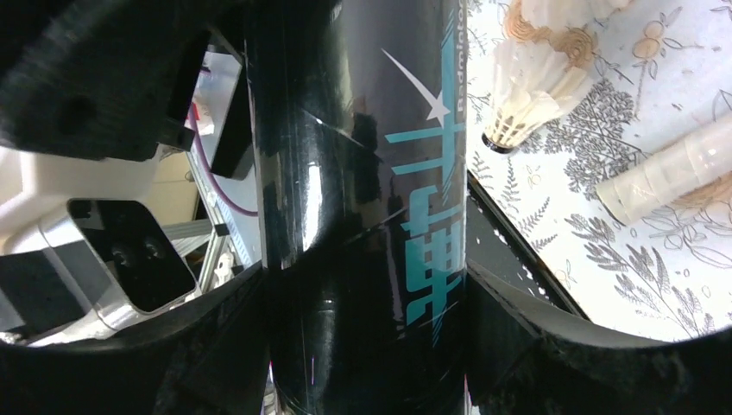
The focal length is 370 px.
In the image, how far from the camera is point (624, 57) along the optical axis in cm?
22.7

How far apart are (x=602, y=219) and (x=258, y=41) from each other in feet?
0.809

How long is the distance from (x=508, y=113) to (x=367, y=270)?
0.193 meters

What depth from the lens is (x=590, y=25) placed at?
23.8 centimetres

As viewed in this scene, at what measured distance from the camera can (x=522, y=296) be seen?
95 mm

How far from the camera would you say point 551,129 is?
0.266m

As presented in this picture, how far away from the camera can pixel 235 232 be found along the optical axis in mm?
764

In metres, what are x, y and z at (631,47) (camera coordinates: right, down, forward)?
(0.159, -0.099, 0.224)

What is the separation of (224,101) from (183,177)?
2.712 metres

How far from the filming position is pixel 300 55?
0.284 ft

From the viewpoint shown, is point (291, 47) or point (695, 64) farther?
point (695, 64)

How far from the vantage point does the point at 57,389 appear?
43 millimetres

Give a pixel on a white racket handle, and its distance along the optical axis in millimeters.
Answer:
(673,173), 198 millimeters

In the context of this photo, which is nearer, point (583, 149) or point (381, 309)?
point (381, 309)

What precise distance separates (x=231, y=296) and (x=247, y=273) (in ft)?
0.065

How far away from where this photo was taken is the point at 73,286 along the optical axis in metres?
0.104

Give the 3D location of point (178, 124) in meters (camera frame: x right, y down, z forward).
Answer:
(-0.064, -0.029, 0.124)

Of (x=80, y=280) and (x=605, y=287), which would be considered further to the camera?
(x=605, y=287)
